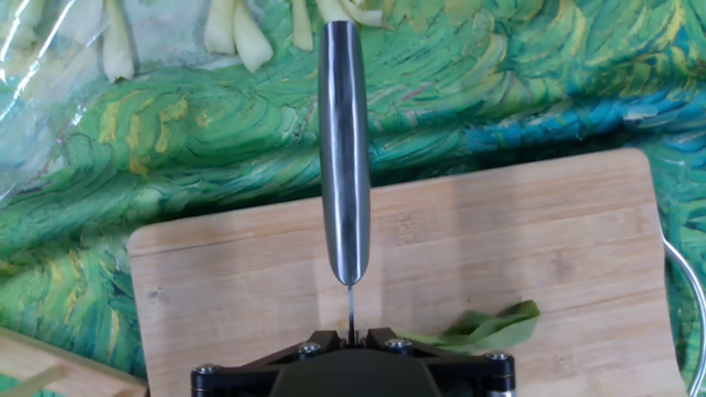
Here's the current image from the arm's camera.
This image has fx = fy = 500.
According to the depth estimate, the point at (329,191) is 6.6 in from the camera.
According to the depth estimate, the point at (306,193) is 12.3 in from the camera.
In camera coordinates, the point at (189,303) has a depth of 11.9 in.
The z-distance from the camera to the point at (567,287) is 12.4 in.
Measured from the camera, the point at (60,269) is 12.5 in away.
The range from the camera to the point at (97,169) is 12.6 in.
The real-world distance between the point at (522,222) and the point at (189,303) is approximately 8.4 in.
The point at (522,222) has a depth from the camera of 12.4 in.
